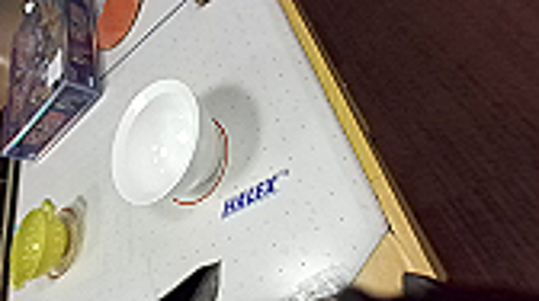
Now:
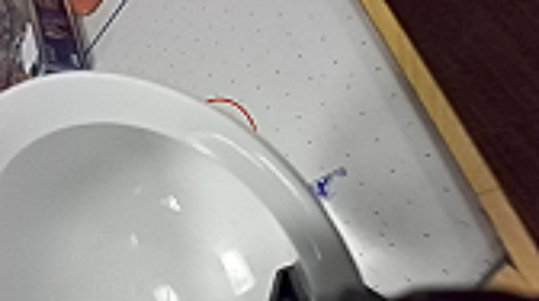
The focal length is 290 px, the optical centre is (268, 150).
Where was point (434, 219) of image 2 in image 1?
[346, 206]
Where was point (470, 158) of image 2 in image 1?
[366, 155]
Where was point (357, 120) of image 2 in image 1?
[300, 132]
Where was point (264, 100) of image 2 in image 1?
[236, 118]
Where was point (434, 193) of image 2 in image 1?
[347, 186]
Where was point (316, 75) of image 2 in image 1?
[274, 100]
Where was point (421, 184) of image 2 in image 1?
[339, 179]
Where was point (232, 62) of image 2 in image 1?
[216, 89]
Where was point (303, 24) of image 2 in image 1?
[270, 64]
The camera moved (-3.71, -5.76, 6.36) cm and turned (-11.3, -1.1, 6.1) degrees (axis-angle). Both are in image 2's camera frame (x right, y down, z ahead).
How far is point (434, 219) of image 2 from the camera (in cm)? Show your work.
Same point in image 1: (346, 206)
Lens distortion: small
Without the rotation = (346, 206) rotated by (11.3, 1.1, -6.1) degrees = (353, 140)
Shift in x = 353 − 434 = -81 px
Pixels from centre = 353 − 268 = 85 px
Depth = (focal length × move right − pixels from centre × move ahead) / shift = (290 × (-3.71) − 85 × 6.36) / (-81) = (-1075.9 − 540.6) / (-81) = -1616.5 / (-81) = 20.0 cm
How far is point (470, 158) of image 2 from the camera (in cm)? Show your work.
Same point in image 1: (366, 155)
Lens distortion: small
Without the rotation = (366, 155) rotated by (11.3, 1.1, -6.1) degrees = (371, 86)
Shift in x = 371 − 470 = -99 px
Pixels from centre = 371 − 268 = 103 px
Depth = (focal length × move right − pixels from centre × move ahead) / shift = (290 × (-3.71) − 103 × 6.36) / (-99) = (-1075.9 − 655.08) / (-99) = -1730.98 / (-99) = 17.5 cm
